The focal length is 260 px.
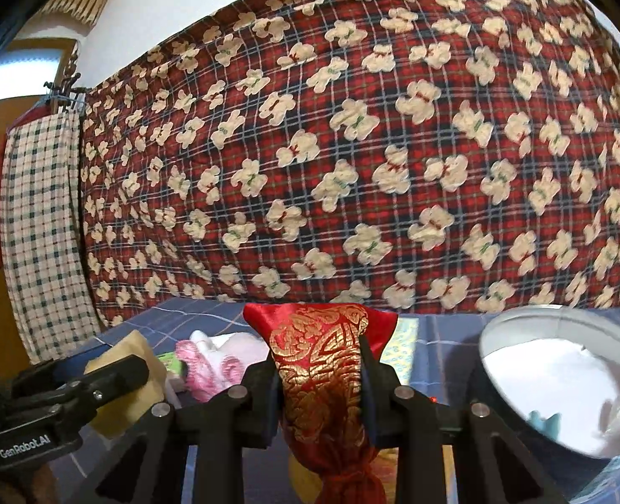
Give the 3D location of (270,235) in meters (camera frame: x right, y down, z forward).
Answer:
(-0.073, -0.030, 0.474)

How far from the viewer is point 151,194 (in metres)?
0.549

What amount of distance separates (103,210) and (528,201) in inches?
45.14

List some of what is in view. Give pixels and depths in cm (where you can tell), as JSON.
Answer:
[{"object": "round dark tin", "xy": [568, 390]}, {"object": "sponge", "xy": [128, 409], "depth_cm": 10.2}, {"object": "checked cloth", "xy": [42, 239]}]

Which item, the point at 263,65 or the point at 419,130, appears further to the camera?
the point at 263,65

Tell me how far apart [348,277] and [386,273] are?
0.069 metres

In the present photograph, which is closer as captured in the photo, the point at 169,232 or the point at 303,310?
the point at 303,310

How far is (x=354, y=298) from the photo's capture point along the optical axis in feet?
1.530

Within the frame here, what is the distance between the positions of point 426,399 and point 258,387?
5.6 centimetres

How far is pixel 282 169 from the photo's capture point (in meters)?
0.428

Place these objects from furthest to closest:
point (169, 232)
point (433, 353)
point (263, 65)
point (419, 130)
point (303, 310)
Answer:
point (169, 232), point (263, 65), point (419, 130), point (433, 353), point (303, 310)

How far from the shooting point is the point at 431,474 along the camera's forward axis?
1.46 inches

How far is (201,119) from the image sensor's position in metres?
0.472

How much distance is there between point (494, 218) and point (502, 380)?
0.266m

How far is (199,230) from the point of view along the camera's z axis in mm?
521

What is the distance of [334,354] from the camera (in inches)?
3.57

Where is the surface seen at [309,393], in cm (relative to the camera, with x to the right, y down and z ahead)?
(-0.1, 5.0, 8.2)

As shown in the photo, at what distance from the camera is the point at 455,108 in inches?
12.69
